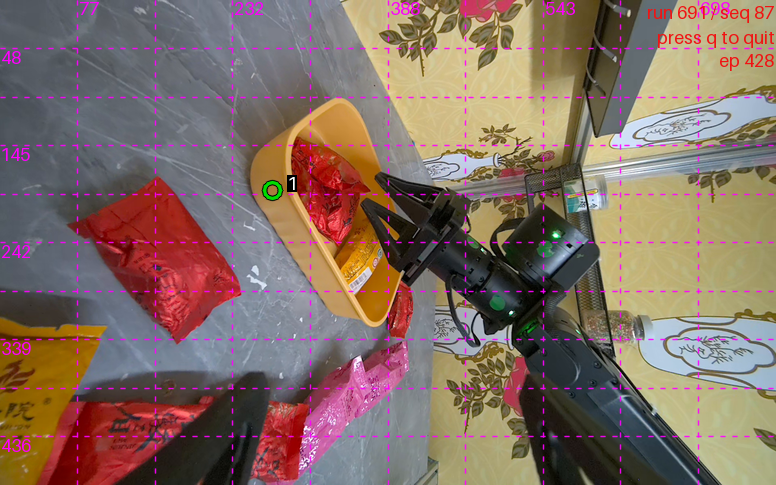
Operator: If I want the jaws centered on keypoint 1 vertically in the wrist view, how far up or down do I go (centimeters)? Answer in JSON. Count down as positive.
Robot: {"down_cm": -1.4}
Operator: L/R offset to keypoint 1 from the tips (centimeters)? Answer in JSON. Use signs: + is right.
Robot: {"right_cm": -10.3}
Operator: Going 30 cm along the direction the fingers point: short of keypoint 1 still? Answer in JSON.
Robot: {"result": false}
